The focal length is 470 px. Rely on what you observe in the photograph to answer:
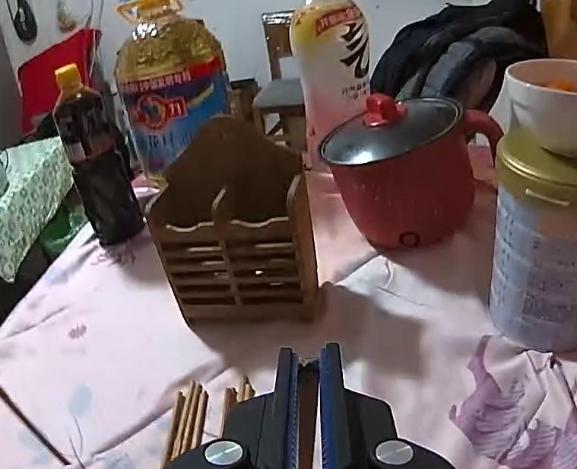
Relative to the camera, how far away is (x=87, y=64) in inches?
102.24

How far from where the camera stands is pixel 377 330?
439mm

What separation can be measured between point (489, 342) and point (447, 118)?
0.237 metres

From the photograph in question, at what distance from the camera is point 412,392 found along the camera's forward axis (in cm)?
37.0

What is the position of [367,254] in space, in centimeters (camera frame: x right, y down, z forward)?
(9.2, 2.3, 54.0)

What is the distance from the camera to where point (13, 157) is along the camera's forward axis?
1.905 m

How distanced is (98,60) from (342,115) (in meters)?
2.693

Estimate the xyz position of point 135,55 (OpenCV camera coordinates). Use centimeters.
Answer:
(-22.2, -25.6, 61.6)

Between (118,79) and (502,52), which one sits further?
(502,52)

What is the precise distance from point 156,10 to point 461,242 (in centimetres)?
52.0

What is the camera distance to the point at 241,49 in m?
2.585

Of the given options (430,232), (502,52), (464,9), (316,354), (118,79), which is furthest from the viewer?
(464,9)

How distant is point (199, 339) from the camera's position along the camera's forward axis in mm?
471

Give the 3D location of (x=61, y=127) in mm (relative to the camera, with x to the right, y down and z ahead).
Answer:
(-313, -147, 580)

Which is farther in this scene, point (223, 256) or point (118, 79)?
point (118, 79)

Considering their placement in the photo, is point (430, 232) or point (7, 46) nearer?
point (430, 232)

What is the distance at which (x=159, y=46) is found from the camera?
1.987 ft

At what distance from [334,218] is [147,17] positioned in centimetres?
39.7

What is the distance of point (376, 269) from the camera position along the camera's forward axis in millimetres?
515

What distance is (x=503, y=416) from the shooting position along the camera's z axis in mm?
328

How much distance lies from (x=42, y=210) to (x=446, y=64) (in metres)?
1.649

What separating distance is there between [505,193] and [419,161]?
0.390ft

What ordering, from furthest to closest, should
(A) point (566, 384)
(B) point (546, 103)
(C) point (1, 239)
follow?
1. (C) point (1, 239)
2. (A) point (566, 384)
3. (B) point (546, 103)
